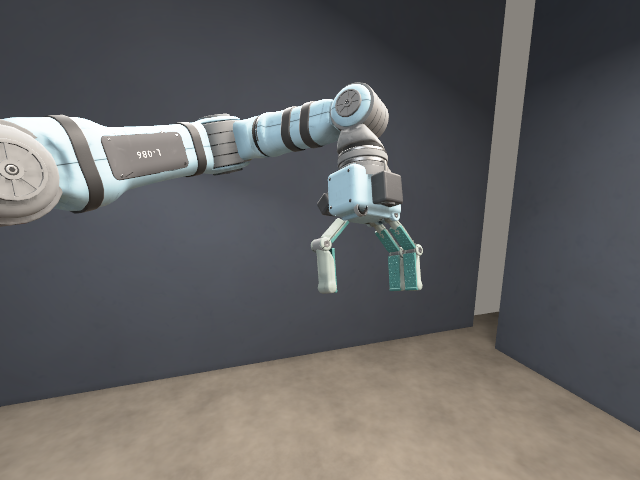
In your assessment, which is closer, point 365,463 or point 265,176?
point 365,463

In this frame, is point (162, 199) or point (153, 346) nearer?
point (162, 199)

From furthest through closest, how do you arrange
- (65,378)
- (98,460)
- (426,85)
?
(426,85), (65,378), (98,460)

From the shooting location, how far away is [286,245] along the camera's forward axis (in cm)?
197.1

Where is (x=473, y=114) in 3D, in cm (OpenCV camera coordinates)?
(107.0, -87.4, 225.9)

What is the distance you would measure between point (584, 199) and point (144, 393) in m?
2.532

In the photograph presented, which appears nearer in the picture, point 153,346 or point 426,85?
point 153,346

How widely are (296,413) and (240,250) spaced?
913mm

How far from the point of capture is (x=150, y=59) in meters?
1.581

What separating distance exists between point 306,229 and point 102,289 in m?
1.138

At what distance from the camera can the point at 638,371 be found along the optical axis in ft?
4.929

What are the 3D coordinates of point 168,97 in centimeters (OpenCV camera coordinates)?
(-76.3, -71.8, 163.3)

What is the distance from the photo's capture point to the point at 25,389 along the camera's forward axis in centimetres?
164.4

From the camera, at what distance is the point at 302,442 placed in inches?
56.04

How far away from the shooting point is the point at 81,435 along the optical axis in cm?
144.6

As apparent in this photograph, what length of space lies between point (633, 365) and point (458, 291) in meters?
1.070

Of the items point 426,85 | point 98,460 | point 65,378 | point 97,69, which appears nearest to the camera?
point 98,460

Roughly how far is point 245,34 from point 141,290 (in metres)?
1.465

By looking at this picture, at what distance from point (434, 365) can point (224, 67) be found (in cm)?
211.3

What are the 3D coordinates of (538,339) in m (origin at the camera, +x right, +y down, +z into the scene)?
(1.317, 0.600, 1.955)

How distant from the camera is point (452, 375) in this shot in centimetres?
193.6

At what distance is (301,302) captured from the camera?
2069 mm

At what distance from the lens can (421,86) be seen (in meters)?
2.090
